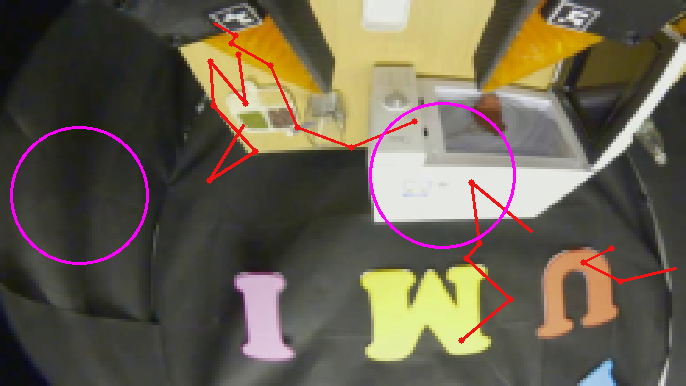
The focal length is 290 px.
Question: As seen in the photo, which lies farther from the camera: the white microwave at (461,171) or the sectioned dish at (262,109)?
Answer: the sectioned dish

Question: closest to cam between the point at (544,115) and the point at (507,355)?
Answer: the point at (544,115)

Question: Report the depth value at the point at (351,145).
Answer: roughly 786 mm

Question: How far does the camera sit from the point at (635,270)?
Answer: roughly 568 mm

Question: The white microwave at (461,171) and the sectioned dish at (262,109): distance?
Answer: roughly 476 mm

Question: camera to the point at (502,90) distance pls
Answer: roughly 480 mm

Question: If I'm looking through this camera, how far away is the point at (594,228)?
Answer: roughly 677 mm

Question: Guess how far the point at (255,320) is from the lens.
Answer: roughly 749 mm

